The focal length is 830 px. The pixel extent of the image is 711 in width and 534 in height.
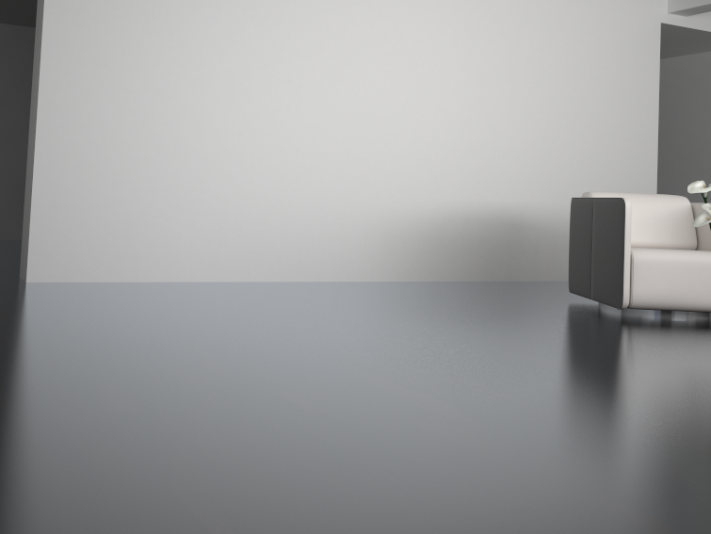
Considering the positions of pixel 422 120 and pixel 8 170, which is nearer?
pixel 422 120

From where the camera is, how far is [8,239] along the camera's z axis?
28.0ft

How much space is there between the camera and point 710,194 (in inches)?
337

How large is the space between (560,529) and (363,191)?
4482mm

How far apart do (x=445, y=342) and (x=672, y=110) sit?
642cm

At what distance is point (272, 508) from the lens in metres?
1.60

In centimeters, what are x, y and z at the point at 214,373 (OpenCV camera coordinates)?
(-46, 34, 272)

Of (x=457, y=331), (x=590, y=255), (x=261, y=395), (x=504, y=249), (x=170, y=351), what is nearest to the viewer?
(x=261, y=395)

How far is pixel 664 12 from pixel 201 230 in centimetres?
463

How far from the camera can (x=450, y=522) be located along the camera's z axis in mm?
1598

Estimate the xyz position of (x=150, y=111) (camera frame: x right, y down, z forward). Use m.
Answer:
(-1.31, -0.98, 5.14)

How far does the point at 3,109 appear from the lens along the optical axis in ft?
27.4

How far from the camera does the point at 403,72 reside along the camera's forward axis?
237 inches

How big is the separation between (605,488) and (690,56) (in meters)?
7.91

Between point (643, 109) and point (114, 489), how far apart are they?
6567mm

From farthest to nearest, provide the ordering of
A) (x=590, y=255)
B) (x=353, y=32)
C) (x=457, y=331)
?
(x=353, y=32), (x=590, y=255), (x=457, y=331)

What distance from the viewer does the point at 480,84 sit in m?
6.37

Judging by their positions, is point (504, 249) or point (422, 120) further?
point (504, 249)

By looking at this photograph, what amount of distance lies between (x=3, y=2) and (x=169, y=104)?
3221 mm

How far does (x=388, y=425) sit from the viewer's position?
2228 mm

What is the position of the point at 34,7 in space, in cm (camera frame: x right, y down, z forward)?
(-302, -243, 741)

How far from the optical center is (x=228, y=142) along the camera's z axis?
542 centimetres

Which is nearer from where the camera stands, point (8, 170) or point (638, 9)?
point (638, 9)
